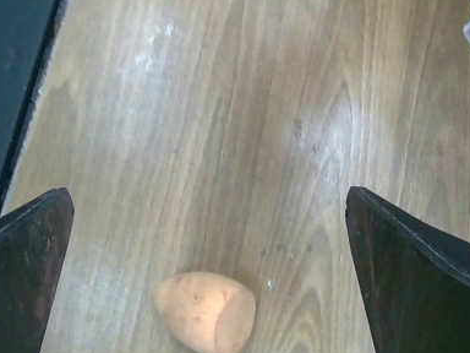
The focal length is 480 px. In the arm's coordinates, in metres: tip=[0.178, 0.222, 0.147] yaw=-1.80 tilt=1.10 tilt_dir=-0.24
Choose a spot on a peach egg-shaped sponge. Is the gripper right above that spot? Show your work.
Peach egg-shaped sponge: at (207, 308)
Spot straight below the gripper: (210, 221)
Error right in the image ≈ -0.001 m
Error up in the image ≈ -0.043 m
Image right, in the arm's axes = (cos(yaw), sin(yaw)) = (cos(-1.80), sin(-1.80)) = (-0.227, -0.974)
Image up, in the arm's axes = (-sin(yaw), cos(yaw)) = (0.974, -0.227)
Move = error right × image right + error up × image up = -0.001 × (-0.227, -0.974) + (-0.043) × (0.974, -0.227) = (-0.042, 0.011) m
Goal = tip + move = (0.178, 0.222) + (-0.042, 0.011) = (0.136, 0.233) m
Length of the move = √((-0.042)² + 0.011²) = 0.043 m
Lined up (within 0.02 m)? 0.043 ≥ 0.02, so no
